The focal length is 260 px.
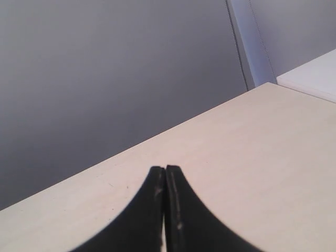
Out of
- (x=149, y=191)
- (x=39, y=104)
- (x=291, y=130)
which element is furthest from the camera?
(x=39, y=104)

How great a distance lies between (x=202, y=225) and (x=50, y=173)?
0.993 meters

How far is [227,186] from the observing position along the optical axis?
0.426 meters

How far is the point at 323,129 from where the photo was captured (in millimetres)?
452

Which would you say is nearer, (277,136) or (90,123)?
(277,136)

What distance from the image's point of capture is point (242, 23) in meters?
0.951

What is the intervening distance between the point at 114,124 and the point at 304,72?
635 millimetres

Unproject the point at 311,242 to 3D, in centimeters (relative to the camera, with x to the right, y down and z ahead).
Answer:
(16.2, 14.3, 29.2)

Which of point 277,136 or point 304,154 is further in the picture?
point 277,136

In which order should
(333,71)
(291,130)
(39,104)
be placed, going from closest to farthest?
1. (291,130)
2. (333,71)
3. (39,104)

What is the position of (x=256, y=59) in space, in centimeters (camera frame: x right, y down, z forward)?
(34.3, -21.2, 100.1)

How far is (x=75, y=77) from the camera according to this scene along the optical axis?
34.41 inches

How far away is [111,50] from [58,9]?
0.194m

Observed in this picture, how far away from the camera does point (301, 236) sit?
0.302 m

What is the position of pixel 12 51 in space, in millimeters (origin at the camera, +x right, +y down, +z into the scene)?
(-476, -197, 805)

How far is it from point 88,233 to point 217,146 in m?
0.294

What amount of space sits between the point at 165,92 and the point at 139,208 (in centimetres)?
90.6

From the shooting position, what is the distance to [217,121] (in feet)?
2.104

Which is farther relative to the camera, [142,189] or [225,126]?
[225,126]

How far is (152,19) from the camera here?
0.888 m

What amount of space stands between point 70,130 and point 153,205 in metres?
0.903

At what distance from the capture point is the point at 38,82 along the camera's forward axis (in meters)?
0.849

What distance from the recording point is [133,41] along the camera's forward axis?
89.2 centimetres
